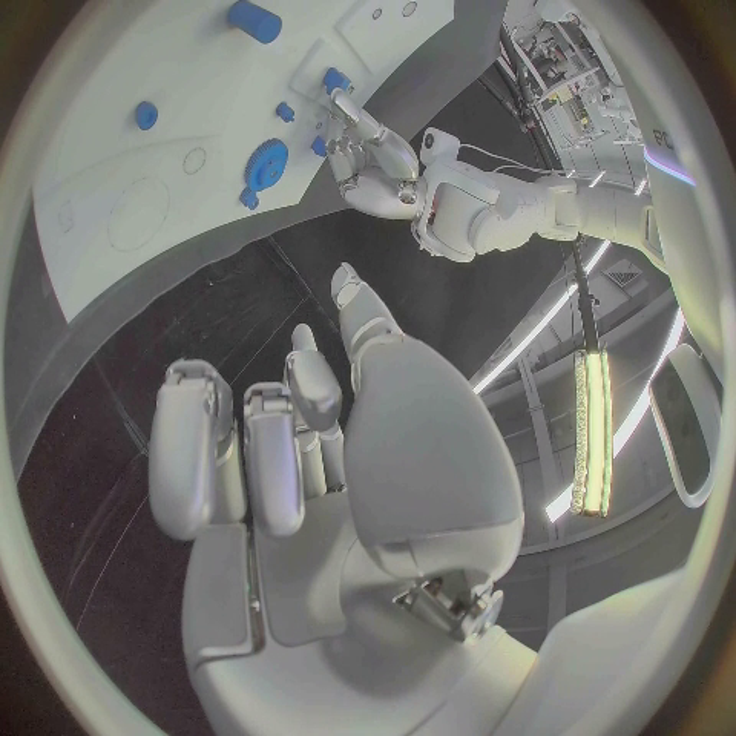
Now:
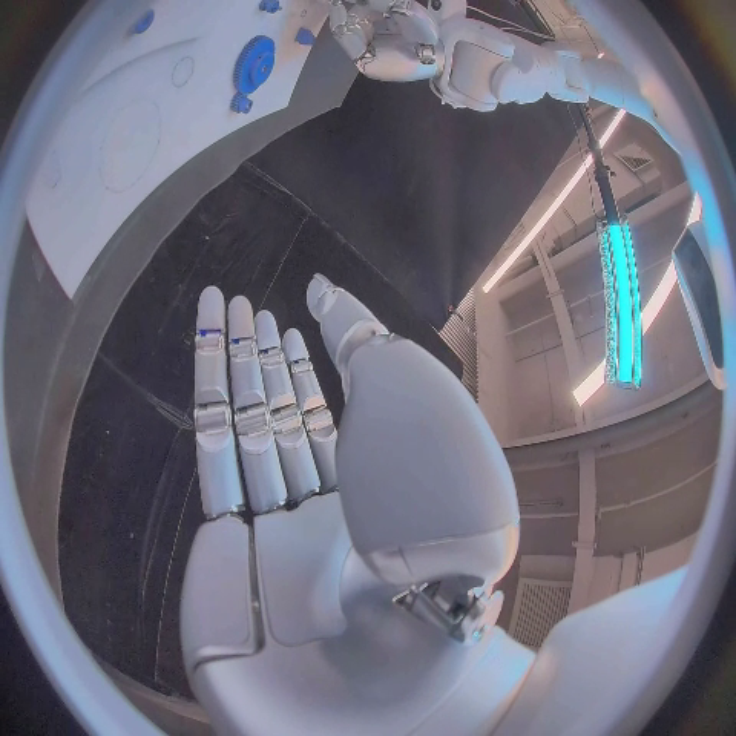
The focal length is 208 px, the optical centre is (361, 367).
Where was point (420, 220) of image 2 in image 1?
[411, 326]
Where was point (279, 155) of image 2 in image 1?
[293, 231]
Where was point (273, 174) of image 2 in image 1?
[284, 246]
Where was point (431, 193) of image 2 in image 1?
[424, 303]
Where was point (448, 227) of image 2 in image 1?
[436, 338]
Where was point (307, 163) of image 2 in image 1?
[316, 246]
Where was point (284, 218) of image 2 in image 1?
[284, 292]
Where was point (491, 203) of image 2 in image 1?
[480, 320]
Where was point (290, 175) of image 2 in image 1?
[299, 253]
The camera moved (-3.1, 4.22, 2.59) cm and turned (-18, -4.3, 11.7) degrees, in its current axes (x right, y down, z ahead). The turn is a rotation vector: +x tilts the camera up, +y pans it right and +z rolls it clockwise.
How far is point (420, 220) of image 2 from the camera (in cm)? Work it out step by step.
Same point in image 1: (411, 326)
Lens distortion: too large to triangulate
Estimated depth ≈ 94.3 cm
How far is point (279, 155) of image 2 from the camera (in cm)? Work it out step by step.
Same point in image 1: (293, 231)
Lens distortion: too large to triangulate
Estimated depth ≈ 68.4 cm
